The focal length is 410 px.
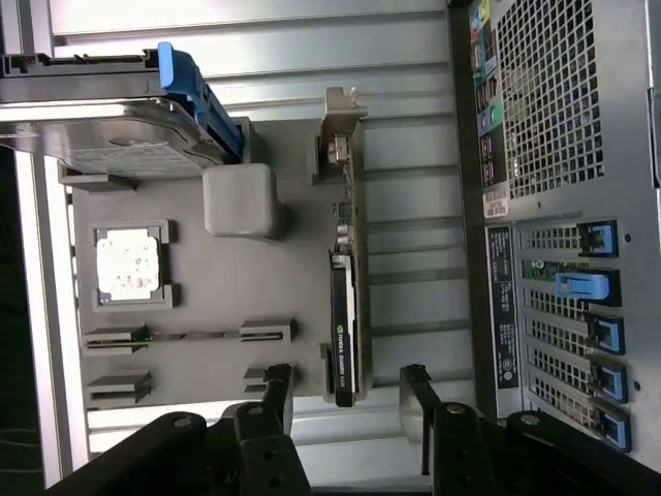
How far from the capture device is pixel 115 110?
158 millimetres

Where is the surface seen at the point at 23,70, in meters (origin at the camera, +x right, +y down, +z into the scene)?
(-0.117, -0.070, 0.154)

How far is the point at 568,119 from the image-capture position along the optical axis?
0.190 metres

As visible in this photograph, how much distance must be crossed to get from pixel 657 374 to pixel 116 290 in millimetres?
309

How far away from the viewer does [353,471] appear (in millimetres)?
318

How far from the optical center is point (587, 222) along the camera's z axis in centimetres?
18.1

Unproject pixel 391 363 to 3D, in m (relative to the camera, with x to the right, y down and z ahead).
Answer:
(0.049, 0.086, 0.317)

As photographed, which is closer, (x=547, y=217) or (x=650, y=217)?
(x=650, y=217)

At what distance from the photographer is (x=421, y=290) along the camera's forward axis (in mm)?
316

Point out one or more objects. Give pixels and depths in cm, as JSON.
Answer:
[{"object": "edge-up gpu", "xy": [343, 311], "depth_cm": 23.3}]

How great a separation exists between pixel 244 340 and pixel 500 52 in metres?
0.253

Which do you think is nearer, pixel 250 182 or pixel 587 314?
pixel 250 182

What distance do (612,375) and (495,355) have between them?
131 mm

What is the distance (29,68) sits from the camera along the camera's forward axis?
0.154m

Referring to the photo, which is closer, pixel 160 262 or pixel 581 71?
pixel 581 71

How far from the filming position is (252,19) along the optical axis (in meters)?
0.309

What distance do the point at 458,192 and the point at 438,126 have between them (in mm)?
53

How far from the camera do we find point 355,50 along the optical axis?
311 millimetres
